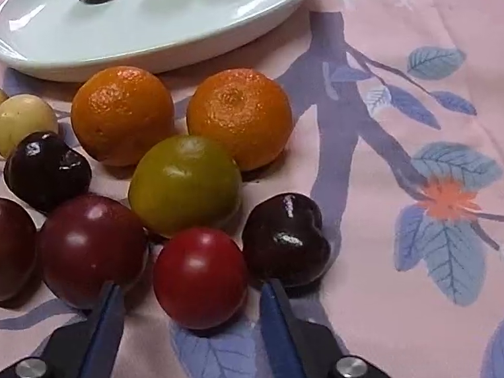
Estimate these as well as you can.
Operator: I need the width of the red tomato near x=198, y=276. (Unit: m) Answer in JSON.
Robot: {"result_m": 0.031}
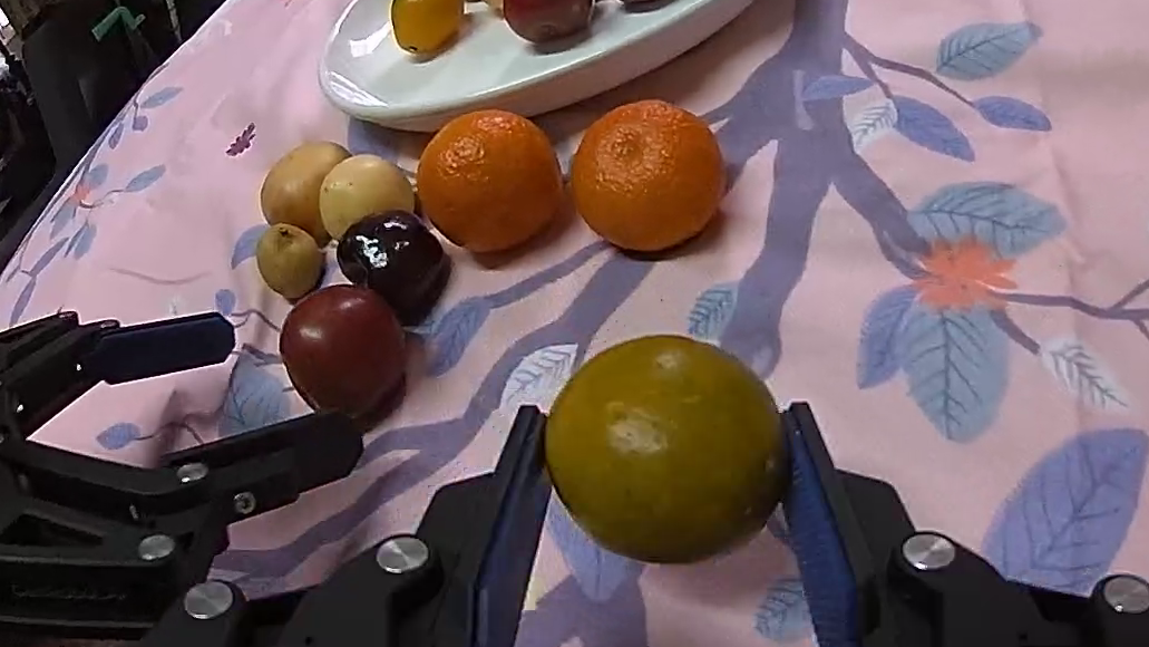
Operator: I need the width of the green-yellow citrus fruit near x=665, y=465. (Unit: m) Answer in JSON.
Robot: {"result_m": 0.039}
